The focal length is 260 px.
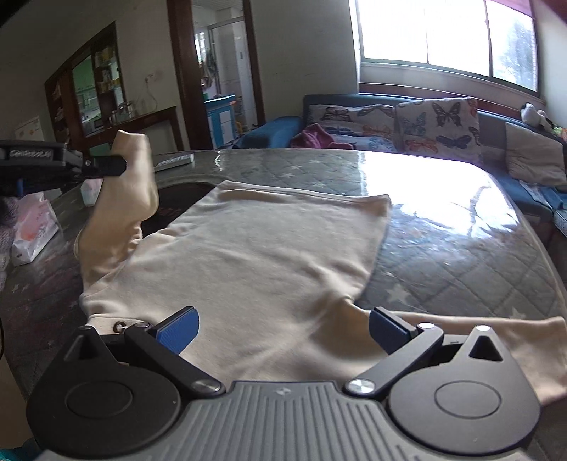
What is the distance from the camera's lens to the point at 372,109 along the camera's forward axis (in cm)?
151.4

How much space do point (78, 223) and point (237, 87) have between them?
13.407 ft

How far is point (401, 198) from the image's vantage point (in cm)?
35.5

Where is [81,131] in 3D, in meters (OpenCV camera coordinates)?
(-3.198, -1.821, 2.974)

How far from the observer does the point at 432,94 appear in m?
1.669

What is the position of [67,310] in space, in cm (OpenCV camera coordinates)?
(-25.7, 7.7, 22.8)

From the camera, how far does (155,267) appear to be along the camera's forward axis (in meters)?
0.265

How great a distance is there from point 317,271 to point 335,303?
0.049m

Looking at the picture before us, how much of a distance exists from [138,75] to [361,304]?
3002 millimetres

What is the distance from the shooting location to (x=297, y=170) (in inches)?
18.72

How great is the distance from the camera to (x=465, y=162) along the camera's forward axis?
135.9 cm

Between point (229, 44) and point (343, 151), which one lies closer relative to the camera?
point (343, 151)

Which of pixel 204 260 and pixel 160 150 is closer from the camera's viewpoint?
pixel 204 260

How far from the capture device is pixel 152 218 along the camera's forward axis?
15.56 inches

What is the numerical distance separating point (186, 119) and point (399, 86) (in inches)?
76.83

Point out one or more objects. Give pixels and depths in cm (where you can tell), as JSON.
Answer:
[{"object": "plastic bag", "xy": [32, 231]}, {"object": "blue sofa", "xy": [349, 100], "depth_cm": 160.4}, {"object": "glass-covered table", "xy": [442, 248]}, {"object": "sleeve", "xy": [124, 205]}]

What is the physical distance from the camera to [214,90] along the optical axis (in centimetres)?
339.3

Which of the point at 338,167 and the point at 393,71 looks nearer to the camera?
the point at 338,167
